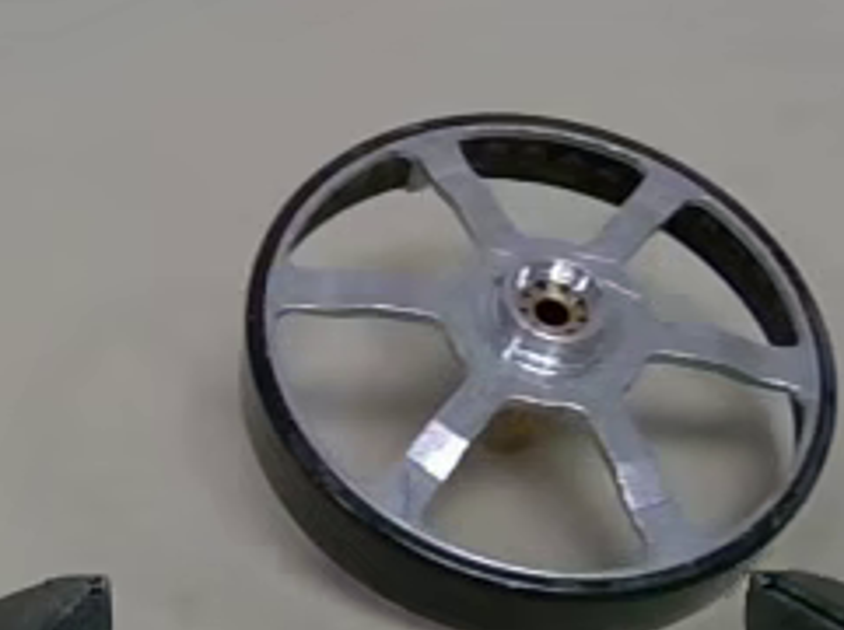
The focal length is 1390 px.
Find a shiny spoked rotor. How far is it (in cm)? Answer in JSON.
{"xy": [551, 323], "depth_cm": 16.6}
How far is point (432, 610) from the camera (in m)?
0.16
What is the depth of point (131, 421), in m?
0.19
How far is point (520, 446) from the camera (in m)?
0.18
